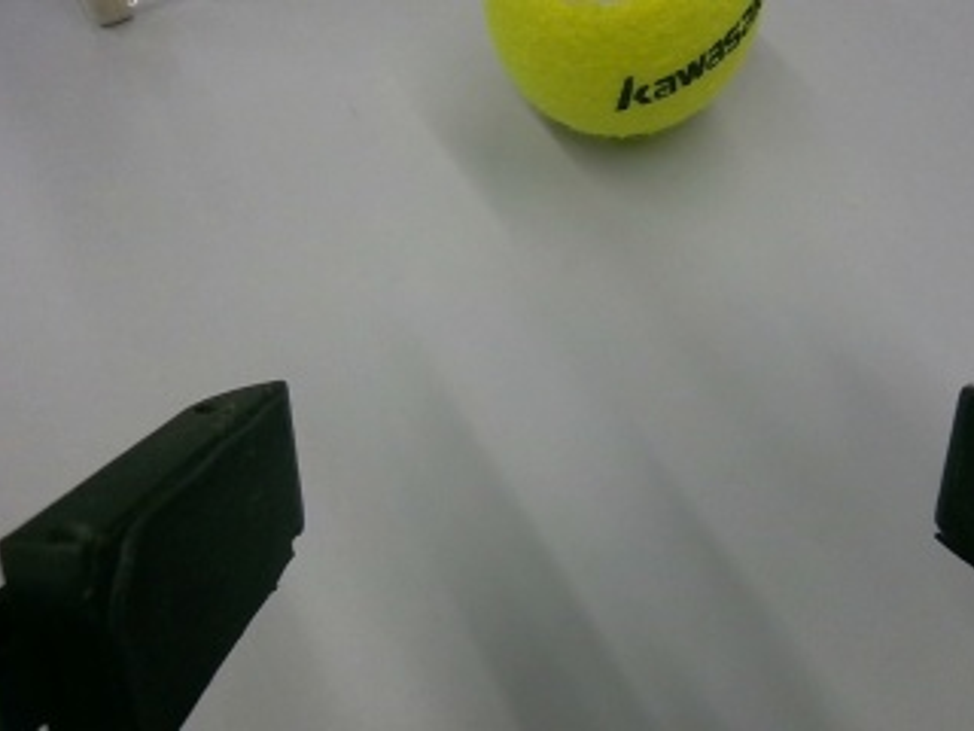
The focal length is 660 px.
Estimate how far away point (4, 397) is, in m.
0.155
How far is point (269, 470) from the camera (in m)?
0.077
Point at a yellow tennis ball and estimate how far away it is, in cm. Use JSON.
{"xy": [619, 65], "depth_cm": 13.9}
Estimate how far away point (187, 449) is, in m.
0.067
